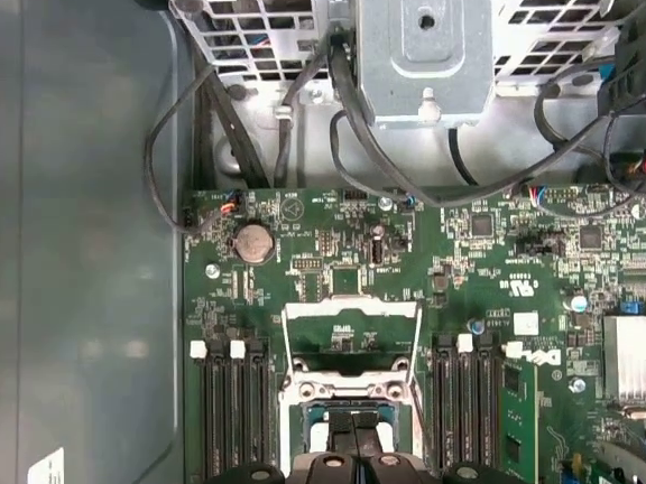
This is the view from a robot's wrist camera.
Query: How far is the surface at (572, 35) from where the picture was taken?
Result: Around 0.206 metres.
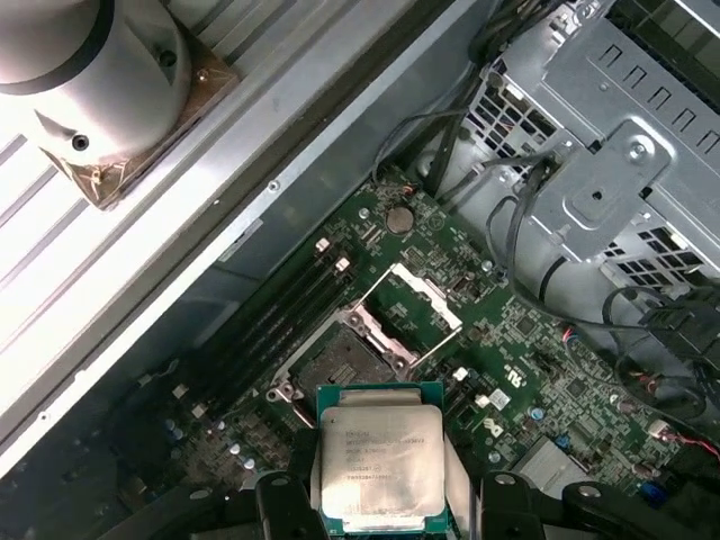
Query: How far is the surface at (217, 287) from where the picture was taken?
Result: Around 0.263 metres.
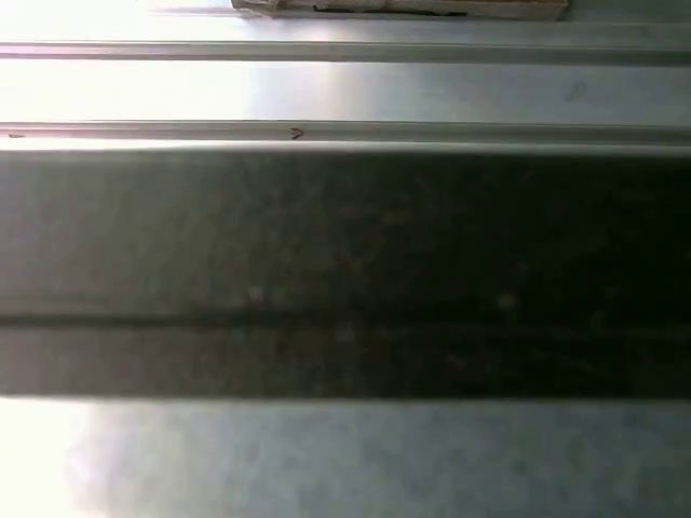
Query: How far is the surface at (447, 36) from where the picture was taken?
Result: Around 0.205 metres.
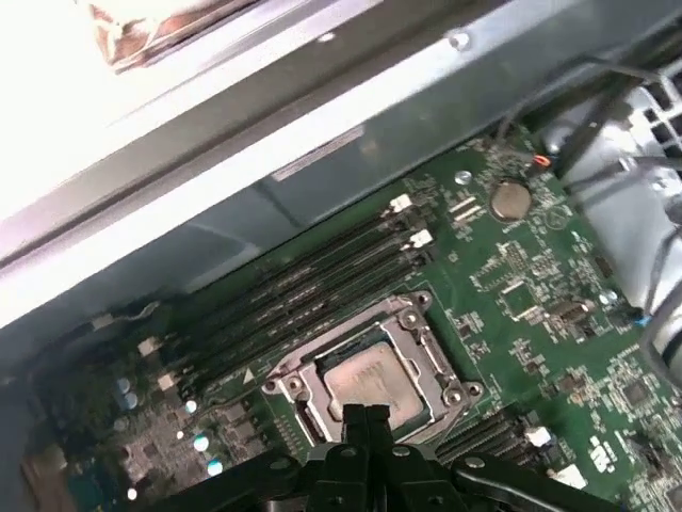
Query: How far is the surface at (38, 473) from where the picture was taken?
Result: Around 0.202 metres.
